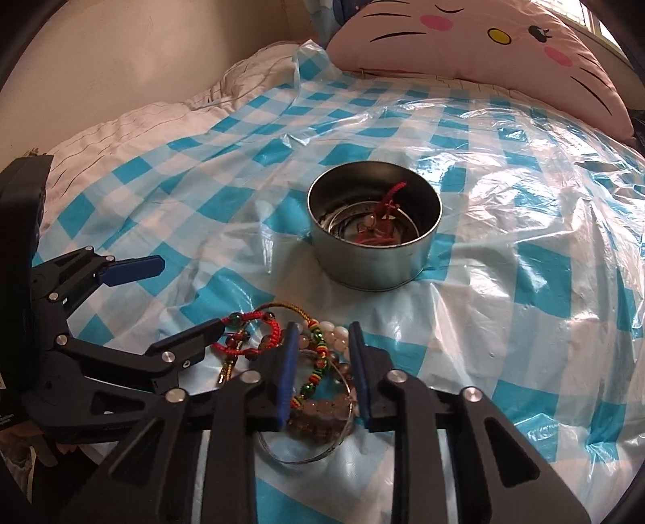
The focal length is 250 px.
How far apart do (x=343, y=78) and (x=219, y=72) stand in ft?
1.496

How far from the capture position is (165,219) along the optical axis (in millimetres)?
249

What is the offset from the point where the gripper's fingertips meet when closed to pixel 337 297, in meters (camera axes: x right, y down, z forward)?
(0.008, -0.017, 0.046)

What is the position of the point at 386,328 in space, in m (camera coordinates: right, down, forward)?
(0.039, 0.037, 0.149)

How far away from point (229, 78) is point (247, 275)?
778mm

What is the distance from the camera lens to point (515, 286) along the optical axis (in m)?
0.141

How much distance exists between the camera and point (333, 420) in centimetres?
10.9

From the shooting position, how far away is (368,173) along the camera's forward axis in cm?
19.9

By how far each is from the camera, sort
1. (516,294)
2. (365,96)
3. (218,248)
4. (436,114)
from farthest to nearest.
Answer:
1. (365,96)
2. (436,114)
3. (218,248)
4. (516,294)

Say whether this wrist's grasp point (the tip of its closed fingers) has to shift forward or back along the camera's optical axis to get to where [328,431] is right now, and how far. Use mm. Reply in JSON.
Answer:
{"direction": "back", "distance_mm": 19}

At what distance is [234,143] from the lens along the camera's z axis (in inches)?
14.30

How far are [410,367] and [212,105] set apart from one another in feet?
2.234

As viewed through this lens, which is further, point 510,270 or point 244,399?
point 510,270

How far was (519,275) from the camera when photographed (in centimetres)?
14.3

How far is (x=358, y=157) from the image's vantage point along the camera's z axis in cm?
26.3

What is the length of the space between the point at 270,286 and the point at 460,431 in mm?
158

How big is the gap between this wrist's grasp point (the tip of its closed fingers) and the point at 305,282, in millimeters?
64

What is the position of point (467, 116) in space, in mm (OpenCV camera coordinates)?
(289, -310, 366)

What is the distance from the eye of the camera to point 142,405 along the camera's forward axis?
0.065 m

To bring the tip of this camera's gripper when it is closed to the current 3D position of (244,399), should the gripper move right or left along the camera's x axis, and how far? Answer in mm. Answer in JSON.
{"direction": "left", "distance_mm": 25}

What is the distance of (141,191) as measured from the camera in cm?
25.5

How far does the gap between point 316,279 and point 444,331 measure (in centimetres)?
9.9

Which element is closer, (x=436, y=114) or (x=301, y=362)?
(x=301, y=362)

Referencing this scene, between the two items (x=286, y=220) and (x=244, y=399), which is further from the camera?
(x=286, y=220)

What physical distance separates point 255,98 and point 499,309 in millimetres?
654

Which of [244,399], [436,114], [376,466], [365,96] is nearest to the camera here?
[244,399]

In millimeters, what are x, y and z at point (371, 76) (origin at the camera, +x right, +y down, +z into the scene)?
(152, -631, 613)
